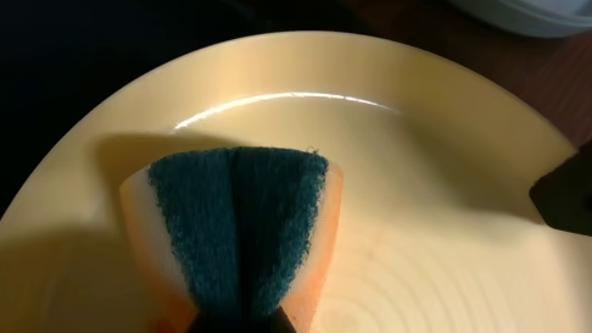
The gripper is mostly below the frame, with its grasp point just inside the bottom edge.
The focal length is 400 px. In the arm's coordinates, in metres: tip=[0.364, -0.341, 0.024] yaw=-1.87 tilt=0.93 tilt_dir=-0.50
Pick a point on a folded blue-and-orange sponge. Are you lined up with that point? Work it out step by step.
Folded blue-and-orange sponge: at (236, 237)
Going straight down, the gripper lands at: (235, 322)
Gap right in the image ~ -0.005 m
Gap up in the image ~ 0.015 m
Image right, in the arm's axes = (cos(yaw), sin(yaw)) = (cos(-1.87), sin(-1.87)) = (-0.295, -0.956)
Image up, in the arm's axes = (-sin(yaw), cos(yaw)) = (0.956, -0.295)
Move = gap right * image right + gap up * image up = -0.005 * (-0.295, -0.956) + 0.015 * (0.956, -0.295) = (0.016, 0.000) m
New position = tip + move = (0.364, -0.341) + (0.016, 0.000) = (0.380, -0.341) m
Distance to move = sqrt(0.016**2 + 0.000**2) = 0.016 m
Lined up (within 0.02 m)? 0.016 < 0.02, so yes
